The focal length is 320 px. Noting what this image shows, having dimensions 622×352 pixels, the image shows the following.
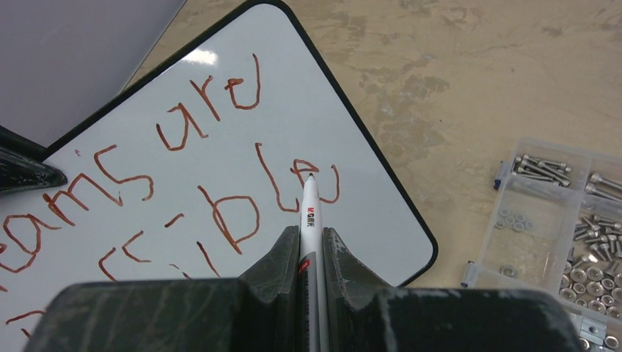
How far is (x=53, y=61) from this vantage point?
0.579 m

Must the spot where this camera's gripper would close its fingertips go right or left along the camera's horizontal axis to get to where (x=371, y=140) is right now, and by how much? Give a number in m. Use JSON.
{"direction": "right", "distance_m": 0.046}

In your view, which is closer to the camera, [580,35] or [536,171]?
[536,171]

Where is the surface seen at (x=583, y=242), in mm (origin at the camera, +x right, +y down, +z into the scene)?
(265, 62, 313)

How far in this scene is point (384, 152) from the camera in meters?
0.418

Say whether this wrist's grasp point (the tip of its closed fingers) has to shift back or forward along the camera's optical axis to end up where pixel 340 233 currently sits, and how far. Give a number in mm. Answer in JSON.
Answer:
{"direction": "forward", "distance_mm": 116}

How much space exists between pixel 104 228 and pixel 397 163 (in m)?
0.321

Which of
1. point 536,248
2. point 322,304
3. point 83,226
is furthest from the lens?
point 536,248

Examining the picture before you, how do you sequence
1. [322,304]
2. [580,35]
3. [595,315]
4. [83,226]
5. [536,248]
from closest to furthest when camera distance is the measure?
1. [322,304]
2. [83,226]
3. [595,315]
4. [536,248]
5. [580,35]

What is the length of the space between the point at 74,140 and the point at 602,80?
1.799ft

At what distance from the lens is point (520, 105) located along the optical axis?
15.31 inches

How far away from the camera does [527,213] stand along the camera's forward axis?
0.331 meters

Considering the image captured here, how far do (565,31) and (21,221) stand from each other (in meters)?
0.627

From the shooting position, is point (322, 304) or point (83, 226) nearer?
point (322, 304)

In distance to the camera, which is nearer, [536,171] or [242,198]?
[242,198]

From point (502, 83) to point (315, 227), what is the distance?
0.391 metres

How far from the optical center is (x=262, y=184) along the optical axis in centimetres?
26.1

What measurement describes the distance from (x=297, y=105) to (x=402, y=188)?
11.0 centimetres

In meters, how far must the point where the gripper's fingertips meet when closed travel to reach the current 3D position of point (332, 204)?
0.115

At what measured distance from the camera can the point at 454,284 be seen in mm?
335

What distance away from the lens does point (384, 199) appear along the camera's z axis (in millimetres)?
263

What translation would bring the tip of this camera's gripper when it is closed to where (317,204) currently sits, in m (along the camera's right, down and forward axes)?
(0.002, -0.015, 0.004)

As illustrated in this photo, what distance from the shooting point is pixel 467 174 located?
0.376 m

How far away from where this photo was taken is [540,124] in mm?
373

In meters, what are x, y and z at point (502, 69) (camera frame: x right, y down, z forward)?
(0.244, -0.146, 0.415)

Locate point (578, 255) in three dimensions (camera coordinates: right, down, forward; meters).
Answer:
(0.258, 0.074, 0.310)

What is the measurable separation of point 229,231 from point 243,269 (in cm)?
3.4
